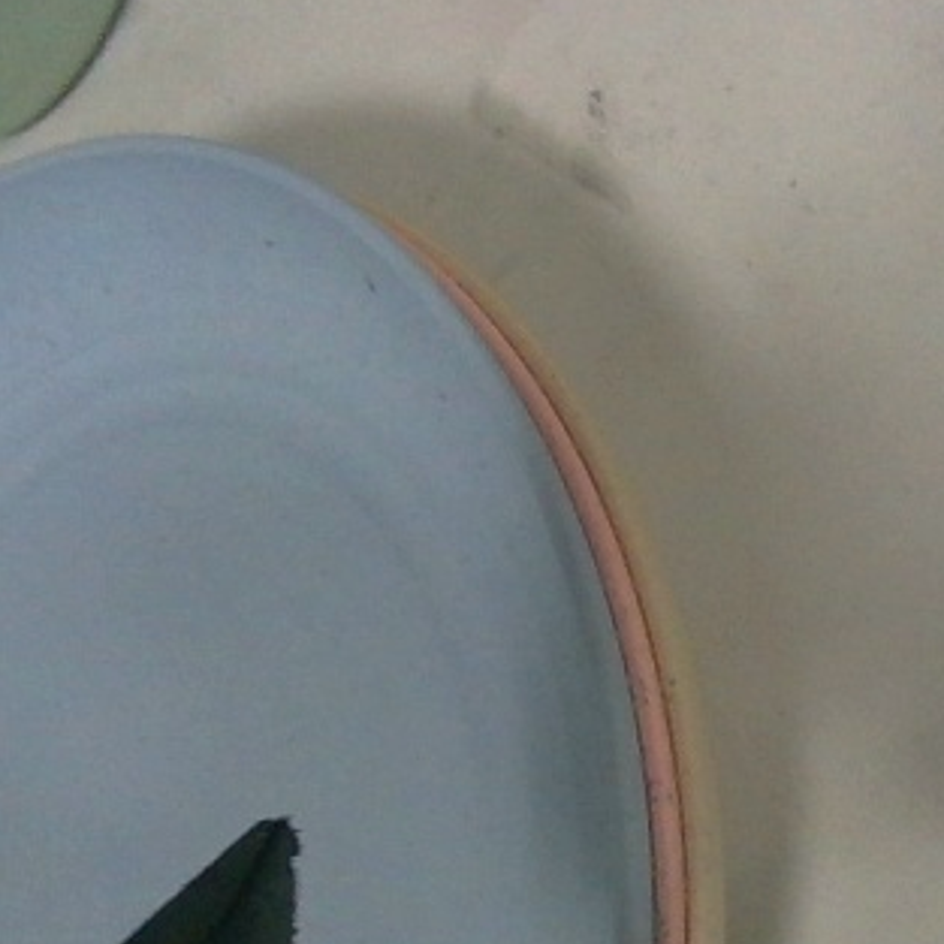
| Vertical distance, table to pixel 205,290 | 19 millimeters |
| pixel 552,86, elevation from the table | 0 millimeters |
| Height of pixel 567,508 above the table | 24 millimeters |
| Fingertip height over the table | 59 millimeters |
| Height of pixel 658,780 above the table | 29 millimeters |
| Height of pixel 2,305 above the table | 28 millimeters |
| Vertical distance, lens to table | 152 millimeters |
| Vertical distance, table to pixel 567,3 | 0 millimeters |
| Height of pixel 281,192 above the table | 30 millimeters |
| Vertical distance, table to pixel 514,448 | 21 millimeters |
